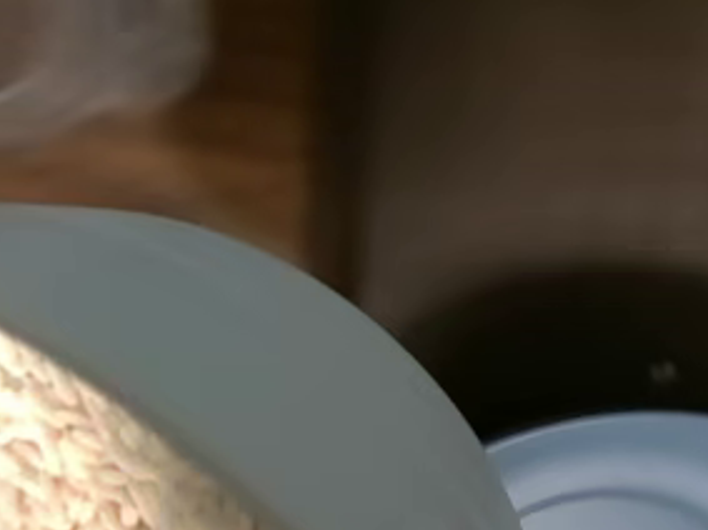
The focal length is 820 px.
<question>Is it more than 10 cm from the camera to the surface at (481, 343)? Write 1 for yes and 0 for no.</question>
<answer>1</answer>
<question>Measure the surface at (394, 196) to the surface at (481, 343), straight line. Give it in cm. Number only.</question>
<answer>5.0</answer>
<question>How far back from the lens is the surface at (218, 13) in cm? Number only.</question>
<answer>23.7</answer>
